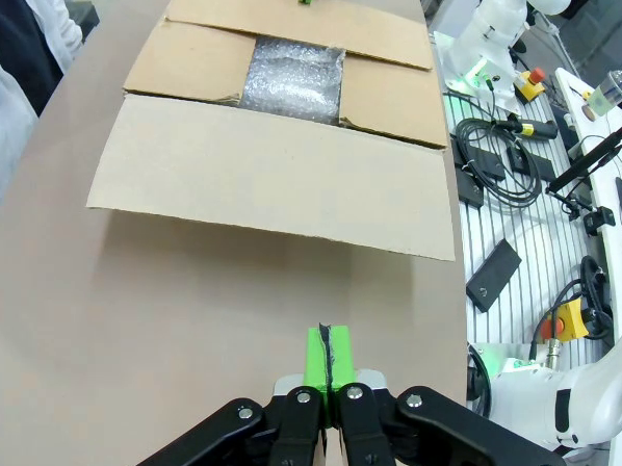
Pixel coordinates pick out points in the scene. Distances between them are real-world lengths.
Point (491, 30) and point (248, 58) sit about 628mm from each other.
In this image, the depth of point (491, 30) is roughly 699mm.
The distance between the camera and point (55, 31) comes out to 449mm.
Checking point (551, 153) against point (529, 221), the one with less depth is point (529, 221).
In camera coordinates, point (248, 58) has a depth of 390mm.
The distance from the camera to point (183, 87) is 348mm.
